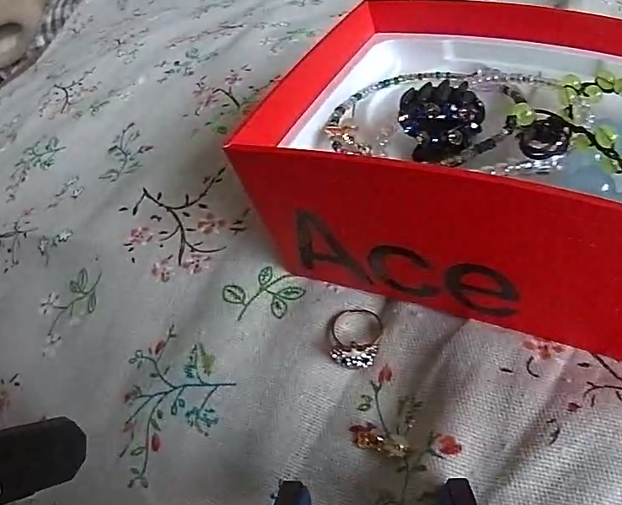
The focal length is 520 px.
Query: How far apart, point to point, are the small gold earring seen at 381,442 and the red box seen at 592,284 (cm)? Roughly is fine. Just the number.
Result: 7
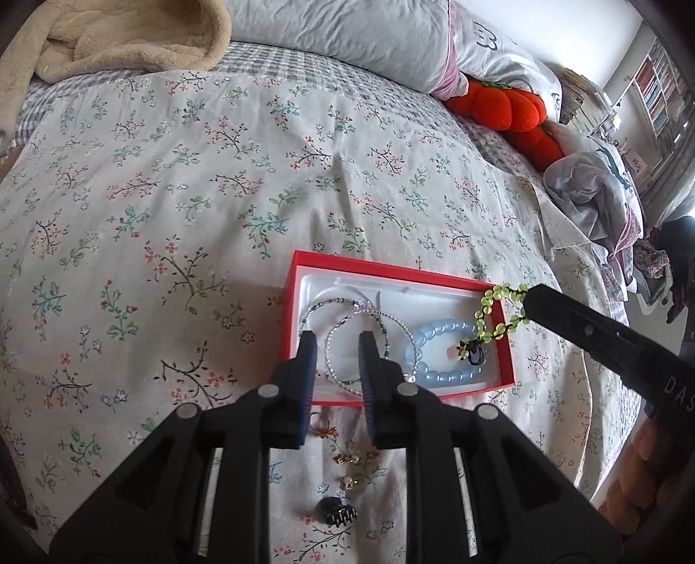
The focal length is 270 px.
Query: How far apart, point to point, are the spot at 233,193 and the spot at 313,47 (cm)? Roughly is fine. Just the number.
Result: 48
